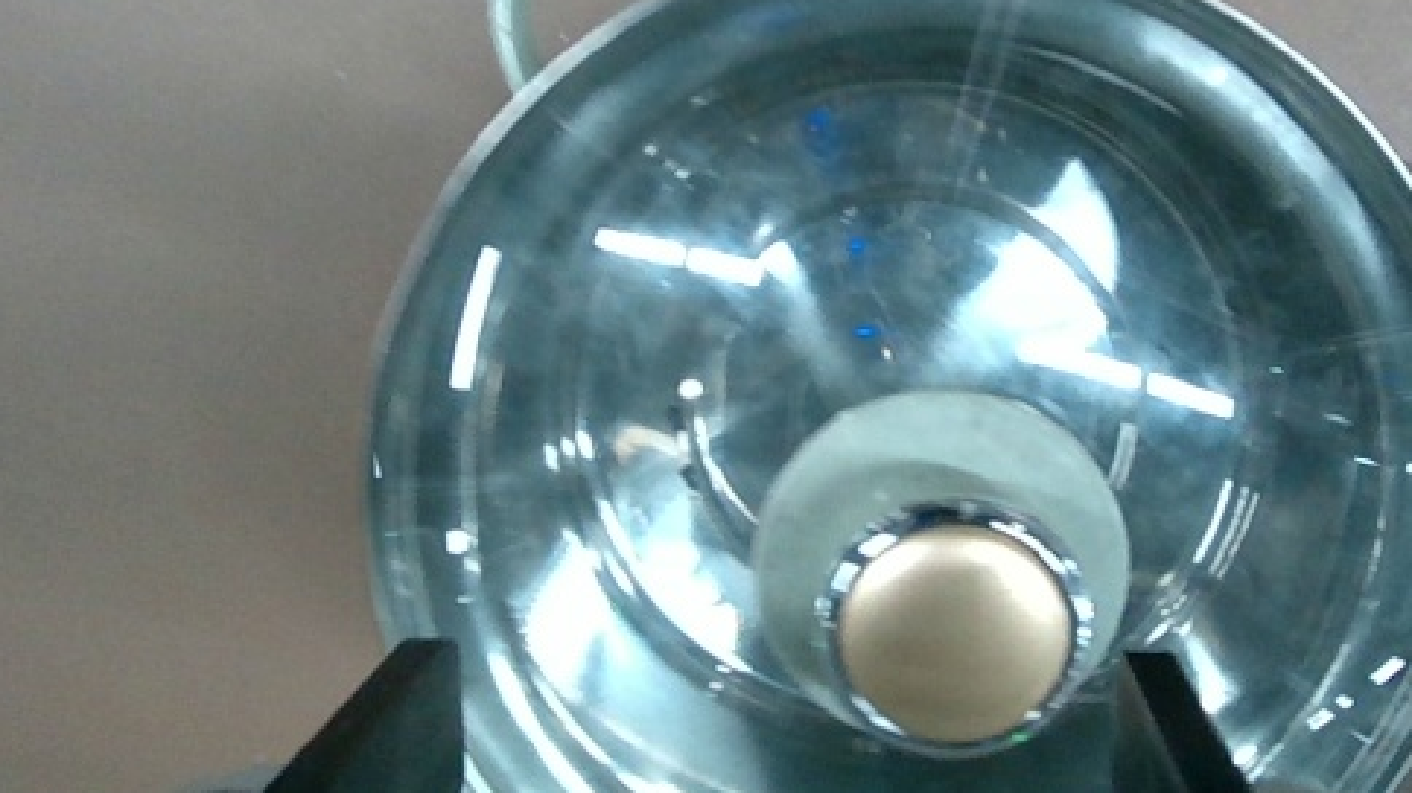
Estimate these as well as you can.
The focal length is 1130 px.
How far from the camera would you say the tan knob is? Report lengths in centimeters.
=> 18.4 centimeters
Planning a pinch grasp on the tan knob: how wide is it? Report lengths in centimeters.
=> 3.7 centimeters
